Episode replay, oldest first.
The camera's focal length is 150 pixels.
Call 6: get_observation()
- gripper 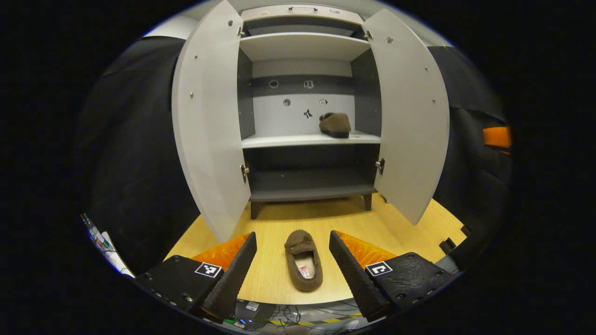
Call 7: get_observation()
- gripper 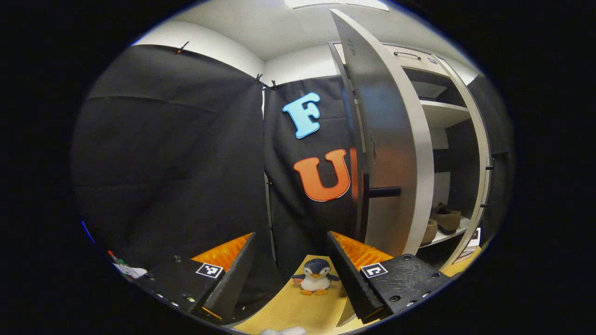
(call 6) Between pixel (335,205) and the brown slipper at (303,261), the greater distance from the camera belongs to pixel (335,205).
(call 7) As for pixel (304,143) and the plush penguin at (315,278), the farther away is pixel (304,143).
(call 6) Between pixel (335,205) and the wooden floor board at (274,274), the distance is 37.9 centimeters.
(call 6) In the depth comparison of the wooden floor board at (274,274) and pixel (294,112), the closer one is the wooden floor board at (274,274).
